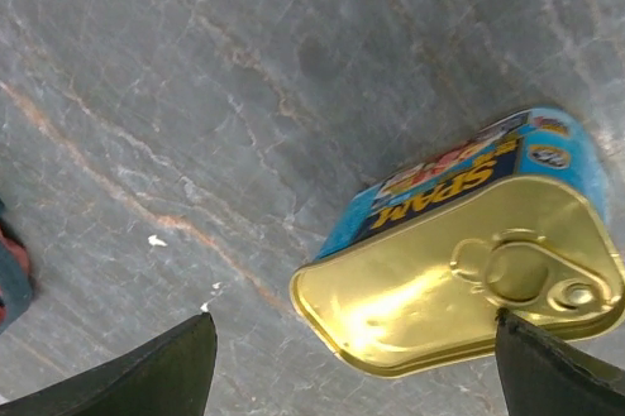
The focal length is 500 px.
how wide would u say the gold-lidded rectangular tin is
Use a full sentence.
The estimated width of the gold-lidded rectangular tin is 6.5 cm.

